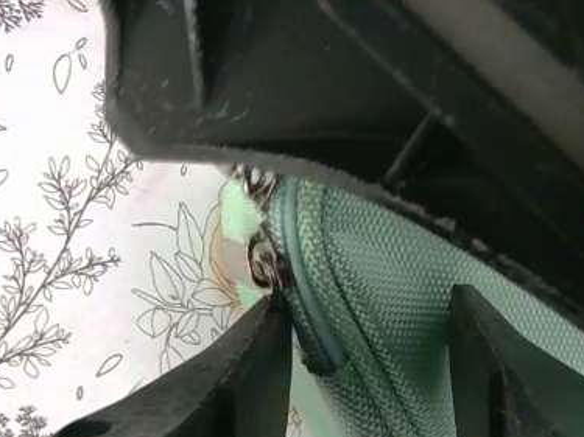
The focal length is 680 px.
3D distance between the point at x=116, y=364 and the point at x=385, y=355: 4.1 inches
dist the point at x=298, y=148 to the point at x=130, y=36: 1.8 inches
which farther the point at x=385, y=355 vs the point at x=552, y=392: the point at x=385, y=355
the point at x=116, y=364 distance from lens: 8.3 inches
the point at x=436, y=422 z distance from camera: 5.5 inches
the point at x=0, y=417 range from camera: 8.0 inches
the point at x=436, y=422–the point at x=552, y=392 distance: 2.4 inches
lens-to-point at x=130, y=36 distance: 4.8 inches
